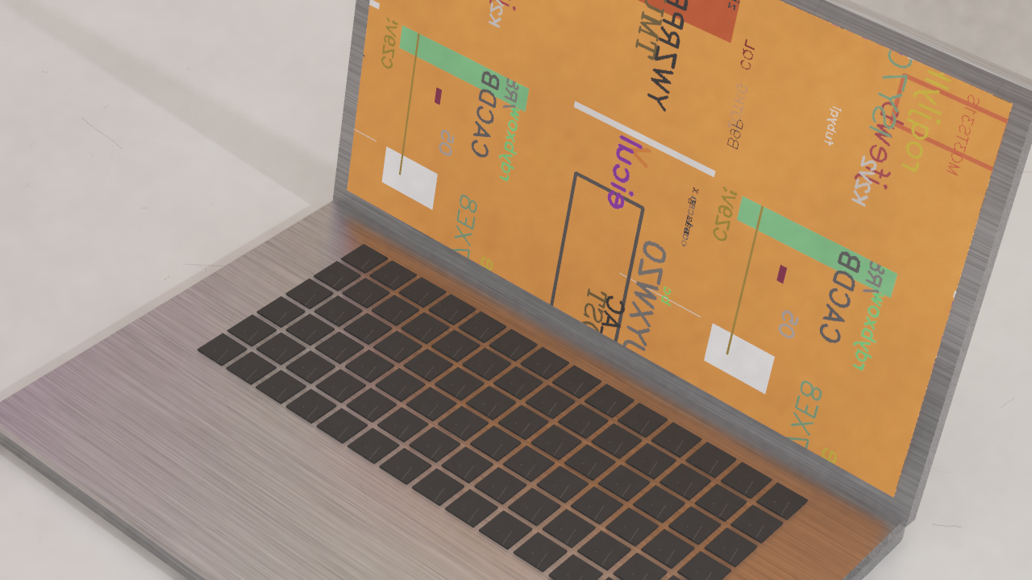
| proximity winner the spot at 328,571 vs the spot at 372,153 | spot at 328,571 |
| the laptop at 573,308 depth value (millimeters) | 994 |
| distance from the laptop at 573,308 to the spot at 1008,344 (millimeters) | 215 |
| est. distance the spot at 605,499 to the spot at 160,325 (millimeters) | 230 |
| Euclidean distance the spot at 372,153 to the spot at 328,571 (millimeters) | 253 |
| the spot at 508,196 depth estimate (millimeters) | 997 |
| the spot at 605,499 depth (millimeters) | 912 |
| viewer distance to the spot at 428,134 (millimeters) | 1017 |
